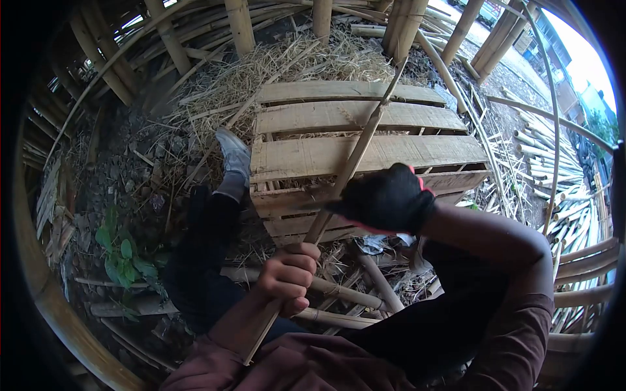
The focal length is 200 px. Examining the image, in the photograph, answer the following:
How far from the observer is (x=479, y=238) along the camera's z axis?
0.22m

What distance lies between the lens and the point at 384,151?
1.245 ft

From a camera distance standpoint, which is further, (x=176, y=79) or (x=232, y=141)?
(x=176, y=79)

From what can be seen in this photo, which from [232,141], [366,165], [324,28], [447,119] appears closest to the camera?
[366,165]

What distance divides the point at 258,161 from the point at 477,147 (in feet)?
1.81

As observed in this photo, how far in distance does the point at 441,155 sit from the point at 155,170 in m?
1.10

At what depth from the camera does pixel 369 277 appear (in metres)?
0.62

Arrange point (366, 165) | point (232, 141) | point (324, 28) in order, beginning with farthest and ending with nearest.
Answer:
point (324, 28), point (232, 141), point (366, 165)

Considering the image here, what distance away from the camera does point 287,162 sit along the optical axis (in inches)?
13.82

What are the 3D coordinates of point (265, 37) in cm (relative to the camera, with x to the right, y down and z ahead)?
(-39.4, -109.8, 107.1)

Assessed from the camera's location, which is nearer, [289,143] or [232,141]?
[289,143]

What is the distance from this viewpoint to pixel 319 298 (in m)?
0.64

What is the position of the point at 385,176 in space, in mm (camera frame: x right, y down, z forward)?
(84, -20, 251)

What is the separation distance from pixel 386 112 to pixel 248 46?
88.2 centimetres

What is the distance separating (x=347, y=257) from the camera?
62.1cm

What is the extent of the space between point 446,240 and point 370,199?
0.13 metres

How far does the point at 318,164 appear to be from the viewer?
0.35 metres

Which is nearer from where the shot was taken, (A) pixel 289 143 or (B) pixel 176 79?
(A) pixel 289 143

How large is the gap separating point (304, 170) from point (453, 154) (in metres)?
0.35

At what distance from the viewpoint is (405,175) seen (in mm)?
252

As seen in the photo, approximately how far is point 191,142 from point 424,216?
94.0 cm

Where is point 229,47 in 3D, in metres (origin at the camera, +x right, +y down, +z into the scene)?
(-0.674, -1.077, 1.084)

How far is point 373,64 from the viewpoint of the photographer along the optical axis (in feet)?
3.03
